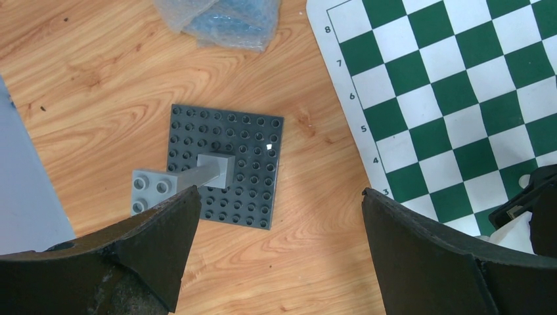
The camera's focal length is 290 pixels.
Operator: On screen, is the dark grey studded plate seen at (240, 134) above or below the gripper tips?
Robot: In the shot, the dark grey studded plate seen at (240, 134) is above the gripper tips.
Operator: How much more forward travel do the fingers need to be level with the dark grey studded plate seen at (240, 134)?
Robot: The remaining forward travel before the fingers are even with the dark grey studded plate seen at (240, 134) is 13.6 cm.
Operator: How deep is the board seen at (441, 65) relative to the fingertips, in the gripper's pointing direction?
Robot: The forward offset of the board seen at (441, 65) from the gripper's fingertips along the gripper's pointing direction is 17.9 cm.
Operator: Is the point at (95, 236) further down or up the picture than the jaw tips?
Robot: In the picture, the point at (95, 236) appears further down.
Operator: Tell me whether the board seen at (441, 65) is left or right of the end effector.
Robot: In the photo, the board seen at (441, 65) is found to the right of the gripper.
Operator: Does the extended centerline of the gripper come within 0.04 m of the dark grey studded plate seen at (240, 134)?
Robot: No.
